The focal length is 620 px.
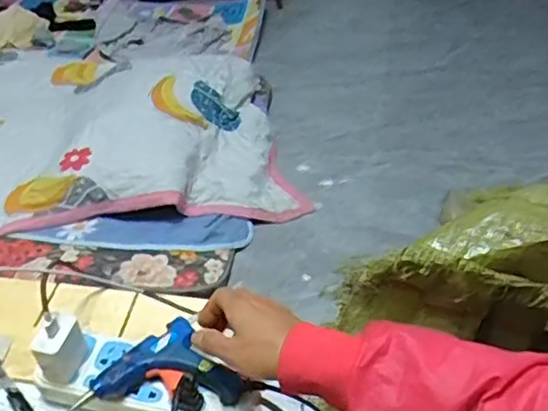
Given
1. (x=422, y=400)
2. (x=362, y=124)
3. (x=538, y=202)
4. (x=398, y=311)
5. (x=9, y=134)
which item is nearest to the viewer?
(x=422, y=400)

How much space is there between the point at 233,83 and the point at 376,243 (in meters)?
0.513

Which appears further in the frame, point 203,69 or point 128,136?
point 203,69

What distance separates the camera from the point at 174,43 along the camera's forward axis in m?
1.873

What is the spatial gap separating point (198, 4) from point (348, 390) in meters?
1.795

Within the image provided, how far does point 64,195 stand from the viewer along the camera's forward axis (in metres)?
1.272

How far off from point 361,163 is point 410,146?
0.163 meters

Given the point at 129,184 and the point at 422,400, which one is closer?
the point at 422,400

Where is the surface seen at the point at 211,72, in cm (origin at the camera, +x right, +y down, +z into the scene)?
(-14.8, -31.4, 148.8)

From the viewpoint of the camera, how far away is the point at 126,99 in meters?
1.368

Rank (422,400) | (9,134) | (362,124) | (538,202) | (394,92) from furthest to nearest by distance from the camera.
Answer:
(394,92)
(362,124)
(9,134)
(538,202)
(422,400)

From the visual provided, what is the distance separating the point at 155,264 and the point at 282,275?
0.249 meters

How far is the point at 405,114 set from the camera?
166.0 cm

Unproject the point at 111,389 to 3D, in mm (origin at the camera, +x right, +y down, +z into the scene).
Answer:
(-145, 165, 555)

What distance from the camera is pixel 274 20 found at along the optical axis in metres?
2.110

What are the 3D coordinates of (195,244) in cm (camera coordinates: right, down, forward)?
(-15.6, 7.7, 123.5)

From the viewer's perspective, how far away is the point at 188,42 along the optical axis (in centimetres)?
183.3

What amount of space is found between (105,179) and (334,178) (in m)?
0.497

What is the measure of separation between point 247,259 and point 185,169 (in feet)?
0.747

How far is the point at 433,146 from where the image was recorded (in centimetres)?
157.6

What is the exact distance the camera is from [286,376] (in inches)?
17.90

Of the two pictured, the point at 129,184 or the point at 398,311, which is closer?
the point at 398,311

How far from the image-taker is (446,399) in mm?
403
